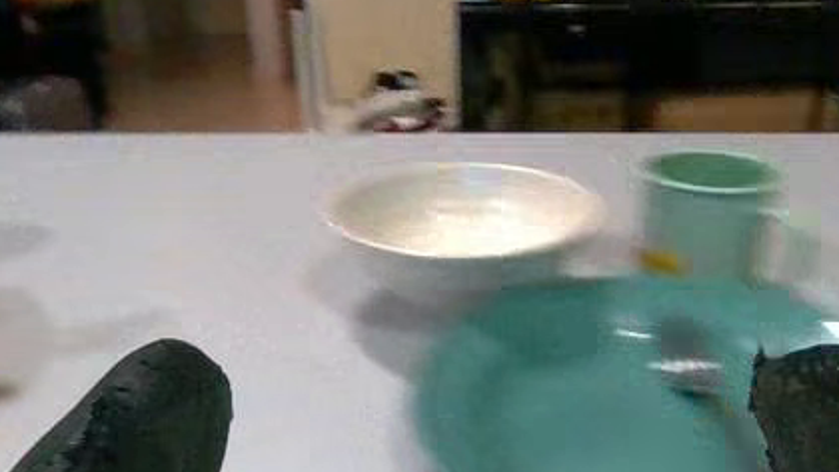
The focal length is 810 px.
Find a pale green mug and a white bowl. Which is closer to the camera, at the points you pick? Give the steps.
Pale green mug: at (714, 223), depth: about 42.5 cm
White bowl: at (444, 233), depth: about 49.9 cm
Compare the depths: 42.5 < 49.9
Answer: pale green mug
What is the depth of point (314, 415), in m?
0.369
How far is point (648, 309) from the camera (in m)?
0.408
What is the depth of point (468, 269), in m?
0.380
